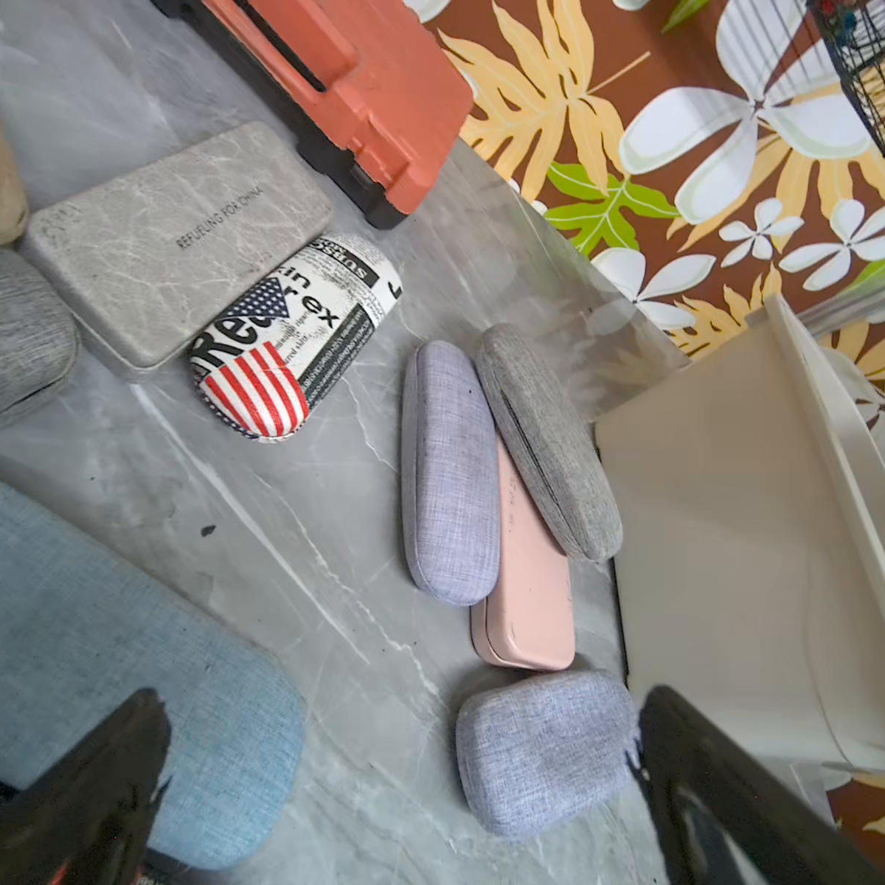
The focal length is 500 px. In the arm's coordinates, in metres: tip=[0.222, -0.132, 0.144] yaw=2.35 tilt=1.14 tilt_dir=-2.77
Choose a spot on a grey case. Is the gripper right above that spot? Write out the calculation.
Grey case: at (151, 247)
Where the gripper would land: (205, 727)
Gap right in the image ~ -0.056 m
Gap up in the image ~ 0.169 m
Image right, in the arm's axes = (cos(yaw), sin(yaw)) = (cos(2.35), sin(2.35)) = (-0.703, 0.711)
Image up, in the arm's axes = (-sin(yaw), cos(yaw)) = (-0.711, -0.703)
Move = gap right * image right + gap up * image up = -0.056 * (-0.703, 0.711) + 0.169 * (-0.711, -0.703) = (-0.081, -0.159) m
New position = tip + move = (0.222, -0.132) + (-0.081, -0.159) = (0.141, -0.291) m
Distance to move = sqrt((-0.081)**2 + (-0.159)**2) = 0.178 m
Lined up (within 0.02 m)? 0.178 >= 0.02, so no
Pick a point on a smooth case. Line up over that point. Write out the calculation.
Smooth case: at (520, 622)
Where the gripper would land: (205, 727)
Gap right in the image ~ 0.174 m
Gap up in the image ~ 0.051 m
Image right, in the arm's axes = (cos(yaw), sin(yaw)) = (cos(2.35), sin(2.35)) = (-0.703, 0.711)
Image up, in the arm's axes = (-sin(yaw), cos(yaw)) = (-0.711, -0.703)
Move = gap right * image right + gap up * image up = 0.174 * (-0.703, 0.711) + 0.051 * (-0.711, -0.703) = (-0.159, 0.088) m
New position = tip + move = (0.222, -0.132) + (-0.159, 0.088) = (0.063, -0.044) m
Distance to move = sqrt((-0.159)**2 + 0.088**2) = 0.182 m
Lined up before moving (within 0.02 m)? 0.182 >= 0.02, so no
